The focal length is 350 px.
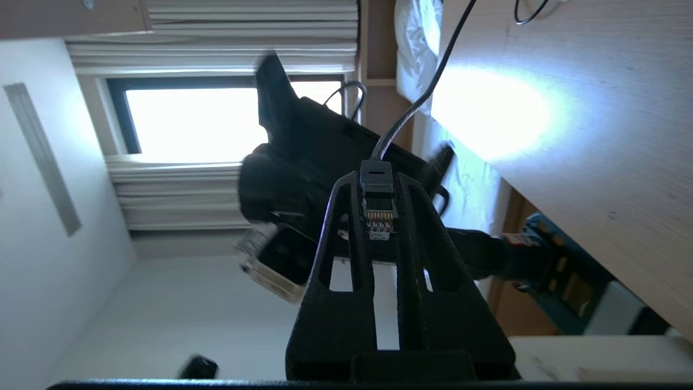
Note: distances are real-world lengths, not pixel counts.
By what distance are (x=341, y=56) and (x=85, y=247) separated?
2.223 metres

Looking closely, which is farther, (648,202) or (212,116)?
(212,116)

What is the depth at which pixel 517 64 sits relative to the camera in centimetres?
62.5

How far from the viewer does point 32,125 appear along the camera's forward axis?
2058 millimetres

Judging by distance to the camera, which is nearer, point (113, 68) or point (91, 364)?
point (91, 364)

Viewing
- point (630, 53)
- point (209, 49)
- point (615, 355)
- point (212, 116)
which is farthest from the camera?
point (212, 116)

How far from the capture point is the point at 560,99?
514 millimetres

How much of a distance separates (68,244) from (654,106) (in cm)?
286.7

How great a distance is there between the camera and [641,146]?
382mm

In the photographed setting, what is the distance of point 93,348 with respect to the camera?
84.97 inches

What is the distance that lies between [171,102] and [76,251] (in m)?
1.252

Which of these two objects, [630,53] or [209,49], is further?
[209,49]

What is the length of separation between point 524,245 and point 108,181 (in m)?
2.997

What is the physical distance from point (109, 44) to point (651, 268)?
306.0cm

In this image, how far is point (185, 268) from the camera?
2865 mm

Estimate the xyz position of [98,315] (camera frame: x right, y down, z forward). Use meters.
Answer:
(-1.721, 0.821, 2.393)

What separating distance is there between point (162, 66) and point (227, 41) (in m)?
0.518

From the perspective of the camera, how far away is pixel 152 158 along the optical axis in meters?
2.759

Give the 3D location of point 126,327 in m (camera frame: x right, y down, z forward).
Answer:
(-1.471, 0.871, 2.300)

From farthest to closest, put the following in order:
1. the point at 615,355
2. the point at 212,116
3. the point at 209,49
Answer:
the point at 212,116 > the point at 209,49 > the point at 615,355

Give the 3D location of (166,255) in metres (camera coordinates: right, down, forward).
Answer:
(-1.565, 0.507, 3.000)

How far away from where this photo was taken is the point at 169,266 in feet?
9.487

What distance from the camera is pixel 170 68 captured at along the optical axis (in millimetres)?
2508
